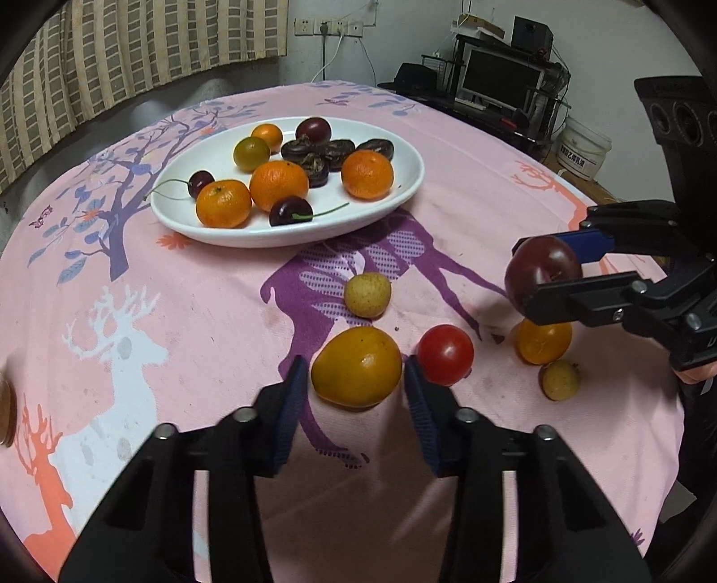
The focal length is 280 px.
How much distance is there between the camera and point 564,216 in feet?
0.820

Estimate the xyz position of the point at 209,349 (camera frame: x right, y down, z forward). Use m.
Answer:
(-0.082, 0.031, 0.138)

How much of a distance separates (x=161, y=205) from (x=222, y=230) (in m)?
0.094

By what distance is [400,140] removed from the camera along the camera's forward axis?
26.0cm

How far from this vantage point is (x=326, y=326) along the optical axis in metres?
0.154

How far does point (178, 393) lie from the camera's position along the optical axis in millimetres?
120

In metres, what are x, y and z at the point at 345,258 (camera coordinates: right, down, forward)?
(-0.006, -0.025, 0.185)

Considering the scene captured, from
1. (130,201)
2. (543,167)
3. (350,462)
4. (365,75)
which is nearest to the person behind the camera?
(350,462)

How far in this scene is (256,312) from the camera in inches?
6.07

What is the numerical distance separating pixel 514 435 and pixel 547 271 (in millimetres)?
64

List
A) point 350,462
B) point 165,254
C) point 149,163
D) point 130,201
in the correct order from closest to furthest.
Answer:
point 350,462, point 165,254, point 130,201, point 149,163

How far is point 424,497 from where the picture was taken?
0.097 metres

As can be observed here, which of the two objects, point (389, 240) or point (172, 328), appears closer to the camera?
point (172, 328)

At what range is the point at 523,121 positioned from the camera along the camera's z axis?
0.760 m

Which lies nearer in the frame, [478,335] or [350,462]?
[350,462]

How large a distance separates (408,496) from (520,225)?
247 millimetres

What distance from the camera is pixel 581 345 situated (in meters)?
0.148

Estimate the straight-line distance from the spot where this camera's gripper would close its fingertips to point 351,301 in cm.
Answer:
3.6

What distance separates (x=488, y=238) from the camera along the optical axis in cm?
21.2

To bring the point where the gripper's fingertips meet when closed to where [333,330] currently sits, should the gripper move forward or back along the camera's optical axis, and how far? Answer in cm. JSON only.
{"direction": "forward", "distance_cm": 2.2}

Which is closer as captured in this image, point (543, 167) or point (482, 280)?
point (482, 280)

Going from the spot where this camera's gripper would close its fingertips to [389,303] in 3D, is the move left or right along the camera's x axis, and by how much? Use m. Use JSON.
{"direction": "right", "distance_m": 0.021}

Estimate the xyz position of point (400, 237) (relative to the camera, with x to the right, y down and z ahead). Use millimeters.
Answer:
(35, -43, 202)

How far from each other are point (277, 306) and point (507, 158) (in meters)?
0.375

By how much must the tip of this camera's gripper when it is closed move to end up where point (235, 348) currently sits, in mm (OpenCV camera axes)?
(-65, -5, 10)

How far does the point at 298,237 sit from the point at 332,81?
67.5cm

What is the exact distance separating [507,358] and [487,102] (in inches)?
59.91
